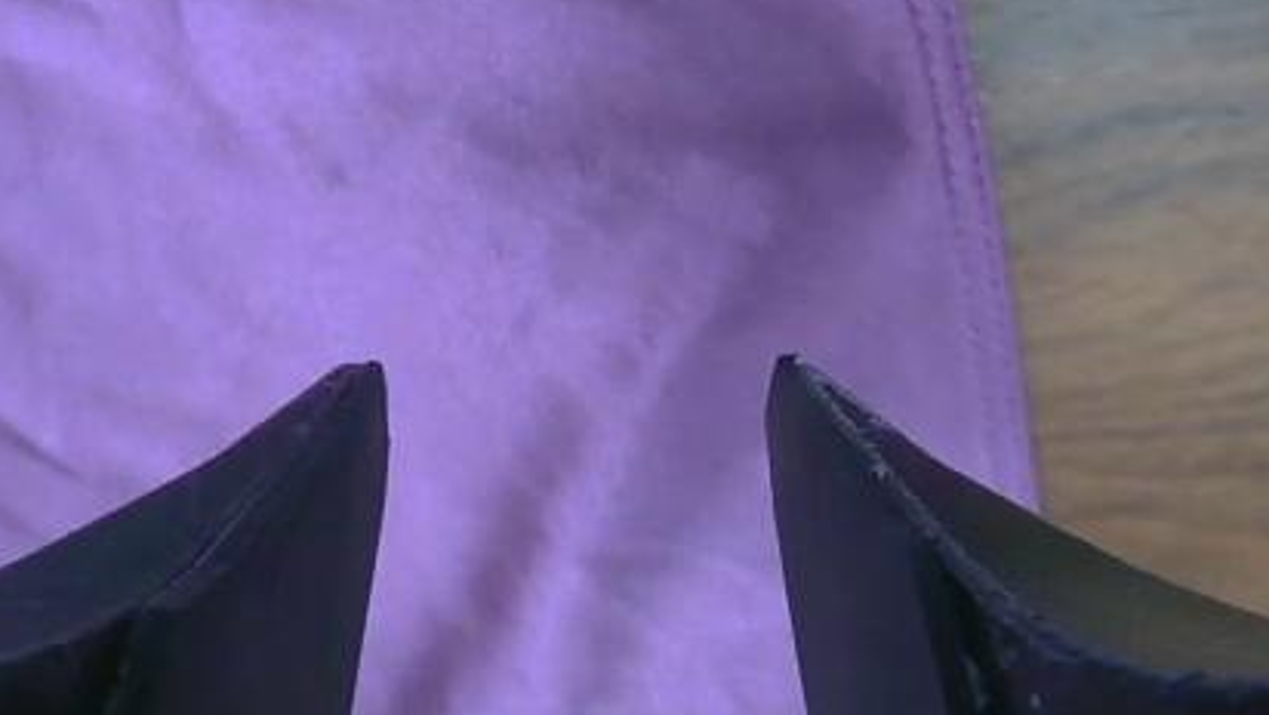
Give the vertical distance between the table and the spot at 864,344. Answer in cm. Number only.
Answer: 0.0
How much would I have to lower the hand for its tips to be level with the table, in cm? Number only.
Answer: 4.2
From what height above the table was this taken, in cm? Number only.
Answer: 16.4
